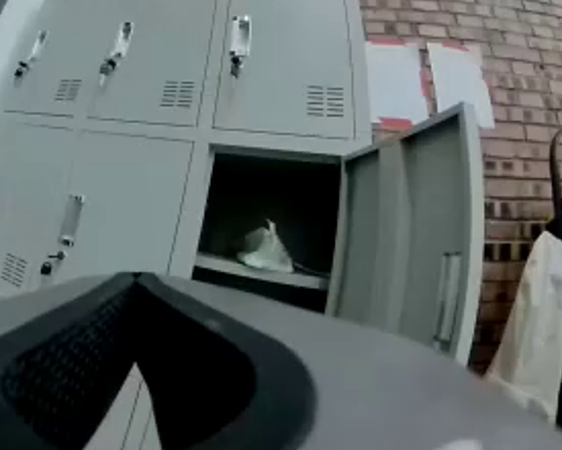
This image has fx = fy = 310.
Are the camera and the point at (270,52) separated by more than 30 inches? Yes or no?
No.
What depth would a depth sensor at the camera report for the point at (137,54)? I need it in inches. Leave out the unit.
22.0
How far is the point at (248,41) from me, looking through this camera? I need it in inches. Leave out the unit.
22.5
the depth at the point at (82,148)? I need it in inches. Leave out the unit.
21.3
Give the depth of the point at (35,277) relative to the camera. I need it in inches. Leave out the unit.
20.4
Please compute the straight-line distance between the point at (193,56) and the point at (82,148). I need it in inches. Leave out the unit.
12.4
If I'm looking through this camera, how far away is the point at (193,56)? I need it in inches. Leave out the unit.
22.2
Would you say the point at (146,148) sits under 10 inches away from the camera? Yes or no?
No.
